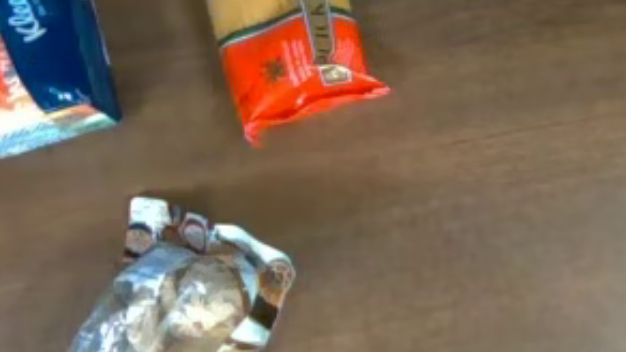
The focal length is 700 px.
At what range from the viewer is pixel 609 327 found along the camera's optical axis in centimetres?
40.2

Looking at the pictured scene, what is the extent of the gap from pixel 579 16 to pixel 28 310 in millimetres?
382

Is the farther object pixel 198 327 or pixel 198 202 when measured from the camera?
pixel 198 202

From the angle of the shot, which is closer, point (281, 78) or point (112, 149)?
point (281, 78)

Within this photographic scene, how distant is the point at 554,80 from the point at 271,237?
0.663ft

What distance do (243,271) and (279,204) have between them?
2.74 inches

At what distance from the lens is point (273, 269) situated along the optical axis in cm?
37.1

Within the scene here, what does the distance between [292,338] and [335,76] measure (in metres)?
0.157

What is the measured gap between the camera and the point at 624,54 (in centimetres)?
42.6

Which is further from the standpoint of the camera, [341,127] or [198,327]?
[341,127]

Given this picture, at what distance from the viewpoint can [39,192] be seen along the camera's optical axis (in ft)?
1.486

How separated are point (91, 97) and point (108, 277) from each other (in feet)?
0.351

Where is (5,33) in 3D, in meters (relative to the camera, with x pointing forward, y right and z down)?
(0.399, -0.154, -0.072)

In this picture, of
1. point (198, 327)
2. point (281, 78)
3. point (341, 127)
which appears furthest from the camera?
point (341, 127)

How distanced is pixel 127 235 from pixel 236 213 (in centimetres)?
6.4

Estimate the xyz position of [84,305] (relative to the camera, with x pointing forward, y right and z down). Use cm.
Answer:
(44.0, -13.2, 7.8)

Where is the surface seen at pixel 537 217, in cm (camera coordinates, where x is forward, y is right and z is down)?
(41.7, 13.9, 2.6)

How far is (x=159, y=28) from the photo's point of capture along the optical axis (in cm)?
46.0

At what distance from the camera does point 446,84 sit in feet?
1.430

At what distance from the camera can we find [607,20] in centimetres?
43.1

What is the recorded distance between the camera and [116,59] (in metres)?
0.460

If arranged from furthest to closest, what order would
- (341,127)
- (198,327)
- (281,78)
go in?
(341,127) > (281,78) > (198,327)

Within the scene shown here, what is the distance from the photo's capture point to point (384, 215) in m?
0.428
